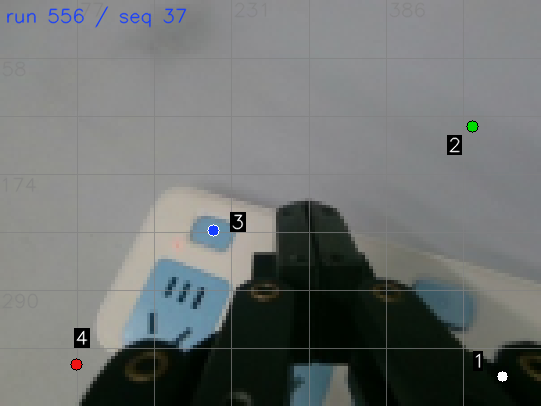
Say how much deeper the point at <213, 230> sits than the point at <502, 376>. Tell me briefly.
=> The point at <213, 230> is farther by 3.4 inches.
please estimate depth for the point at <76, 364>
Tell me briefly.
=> It's about 6.5 inches away.
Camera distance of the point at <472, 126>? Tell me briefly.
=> 6.4 inches, roughly.
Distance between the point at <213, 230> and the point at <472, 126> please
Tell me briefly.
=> I'd say 4.8 inches.
